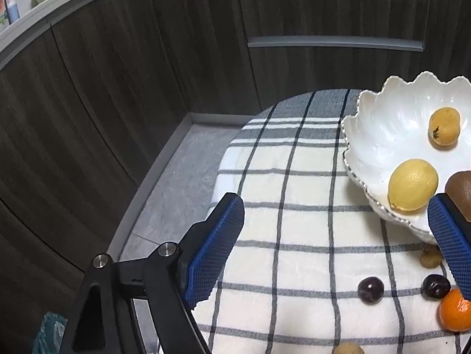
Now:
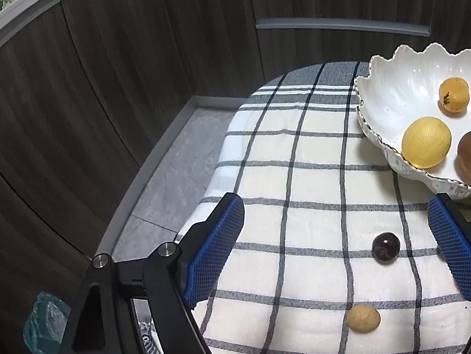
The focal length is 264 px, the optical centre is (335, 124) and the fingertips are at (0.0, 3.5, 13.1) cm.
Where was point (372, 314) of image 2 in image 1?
[356, 352]
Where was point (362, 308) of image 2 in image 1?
[347, 347]
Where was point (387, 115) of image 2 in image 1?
[376, 152]
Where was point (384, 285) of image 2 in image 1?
[369, 323]
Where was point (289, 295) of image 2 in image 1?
[282, 332]
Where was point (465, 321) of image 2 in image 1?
out of view
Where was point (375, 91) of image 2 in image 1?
[363, 129]
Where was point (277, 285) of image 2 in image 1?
[271, 323]
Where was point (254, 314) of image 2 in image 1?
[251, 348]
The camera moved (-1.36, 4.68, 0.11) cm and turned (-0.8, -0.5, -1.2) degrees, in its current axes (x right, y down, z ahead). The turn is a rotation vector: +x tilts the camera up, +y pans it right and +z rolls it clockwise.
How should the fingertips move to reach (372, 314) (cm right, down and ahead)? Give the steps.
Match in image 1: (356, 352)
Lens distortion: too large to triangulate
Depth ≈ 16.6 cm
Right of the camera ≈ 2.8 cm
Down from the camera ≈ 14.8 cm
Offset = (right, down, depth) - fingertips = (2.8, 14.8, 16.6) - (0.0, 3.5, 13.1) = (2.8, 11.3, 3.5) cm
Between the fingers? no
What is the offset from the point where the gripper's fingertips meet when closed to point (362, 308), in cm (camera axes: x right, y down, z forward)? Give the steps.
Match in image 1: (347, 347)
Lens distortion: too large to triangulate
Depth ≈ 17.1 cm
Right of the camera ≈ 2.1 cm
Down from the camera ≈ 14.5 cm
Offset = (right, down, depth) - fingertips = (2.1, 14.5, 17.1) - (0.0, 3.5, 13.1) = (2.1, 11.0, 4.0) cm
Between the fingers? no
